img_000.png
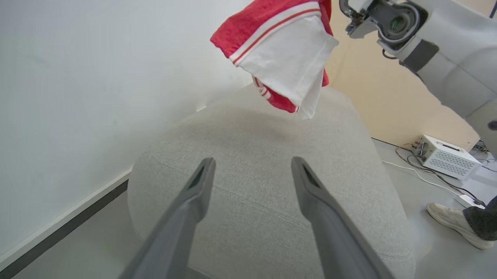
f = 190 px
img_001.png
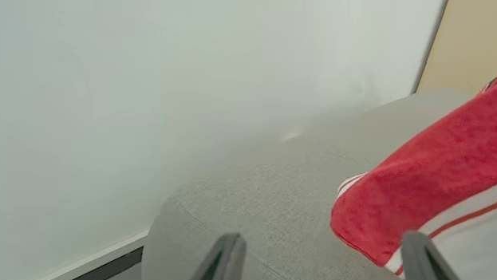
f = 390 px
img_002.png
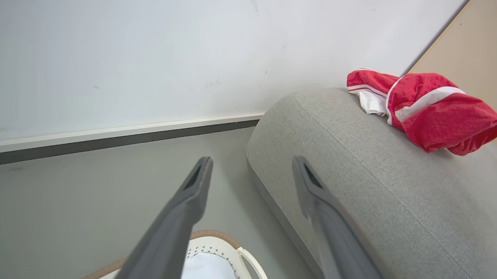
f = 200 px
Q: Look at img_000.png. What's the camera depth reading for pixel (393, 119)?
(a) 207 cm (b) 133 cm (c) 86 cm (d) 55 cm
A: b
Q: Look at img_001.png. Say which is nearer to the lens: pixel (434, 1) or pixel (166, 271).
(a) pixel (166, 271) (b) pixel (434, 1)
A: a
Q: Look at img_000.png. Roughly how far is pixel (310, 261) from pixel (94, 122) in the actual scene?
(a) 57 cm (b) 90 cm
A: a
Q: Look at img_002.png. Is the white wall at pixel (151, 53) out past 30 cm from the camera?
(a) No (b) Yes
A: b
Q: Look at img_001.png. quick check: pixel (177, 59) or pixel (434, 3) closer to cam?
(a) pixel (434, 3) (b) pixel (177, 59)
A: b
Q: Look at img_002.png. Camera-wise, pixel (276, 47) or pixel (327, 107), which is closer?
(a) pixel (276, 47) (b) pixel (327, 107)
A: b
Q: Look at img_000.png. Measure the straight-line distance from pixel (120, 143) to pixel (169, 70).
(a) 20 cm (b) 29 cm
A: b
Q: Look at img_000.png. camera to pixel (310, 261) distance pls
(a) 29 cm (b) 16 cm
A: a
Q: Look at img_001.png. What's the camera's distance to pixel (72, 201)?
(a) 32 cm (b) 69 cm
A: b
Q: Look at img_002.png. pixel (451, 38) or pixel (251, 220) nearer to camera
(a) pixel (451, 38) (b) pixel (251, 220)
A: b
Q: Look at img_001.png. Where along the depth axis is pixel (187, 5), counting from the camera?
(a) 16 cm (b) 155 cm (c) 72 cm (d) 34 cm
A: c
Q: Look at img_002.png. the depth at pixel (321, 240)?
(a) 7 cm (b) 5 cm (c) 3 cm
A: a
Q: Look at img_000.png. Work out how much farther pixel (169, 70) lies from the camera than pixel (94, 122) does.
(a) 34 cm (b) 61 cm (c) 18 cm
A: c
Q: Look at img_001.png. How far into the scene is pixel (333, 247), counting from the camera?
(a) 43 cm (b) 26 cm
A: a
